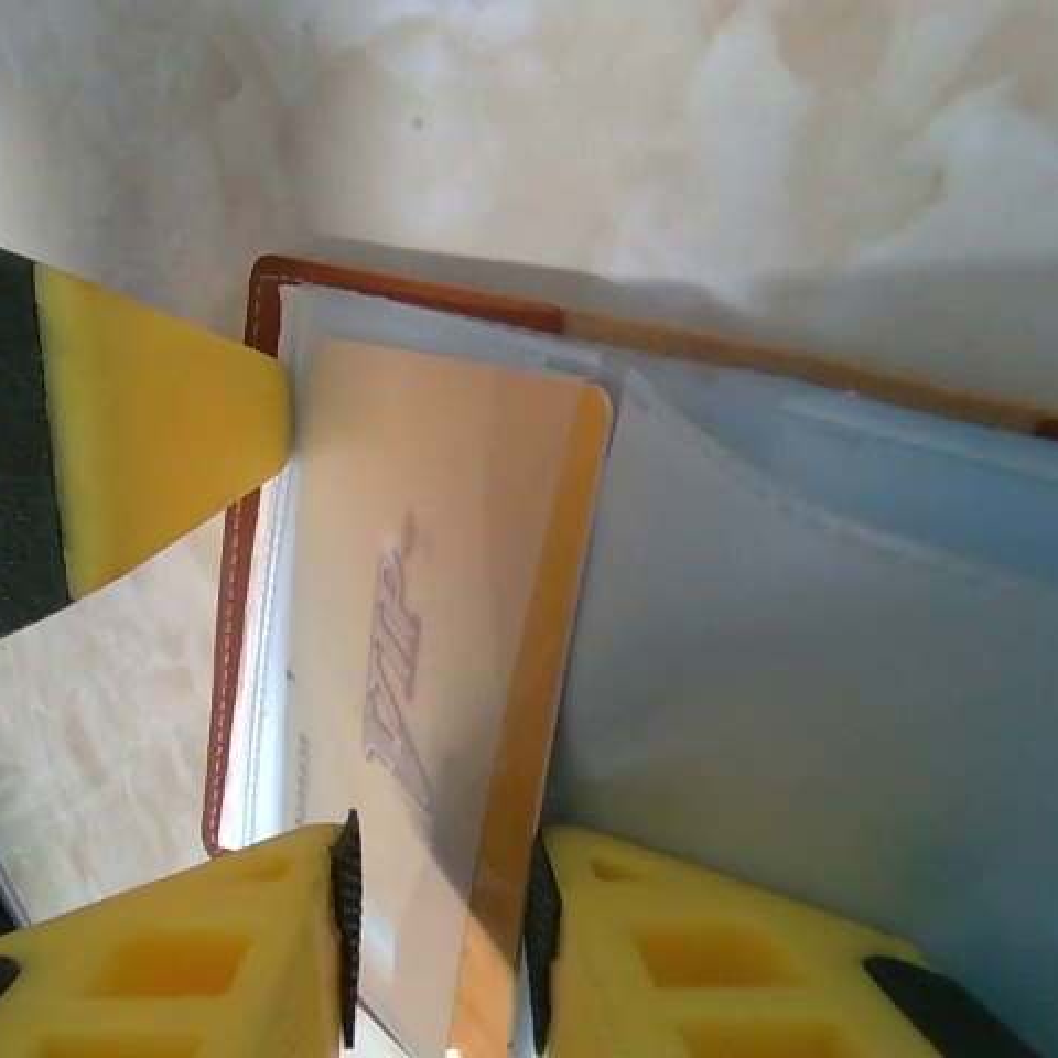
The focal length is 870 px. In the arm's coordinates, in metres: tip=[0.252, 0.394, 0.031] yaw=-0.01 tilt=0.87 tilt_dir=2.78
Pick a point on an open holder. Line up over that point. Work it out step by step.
Open holder: at (234, 664)
Where the gripper would land: (490, 841)
Offset right in the picture ~ -0.068 m
Offset up in the picture ~ 0.002 m
Picture right, in the arm's axes = (cos(yaw), sin(yaw)) = (cos(-0.01), sin(-0.01)) = (1.000, -0.010)
Picture up, in the arm's axes = (-sin(yaw), cos(yaw)) = (0.010, 1.000)
Move = offset right * picture right + offset up * picture up = -0.068 * (1.000, -0.010) + 0.002 * (0.010, 1.000) = (-0.068, 0.003) m
Target = tip + move = (0.252, 0.394) + (-0.068, 0.003) = (0.184, 0.397) m
Distance to move = sqrt((-0.068)**2 + 0.003**2) = 0.068 m
Already lined up (within 0.02 m)? 0.068 >= 0.02, so no
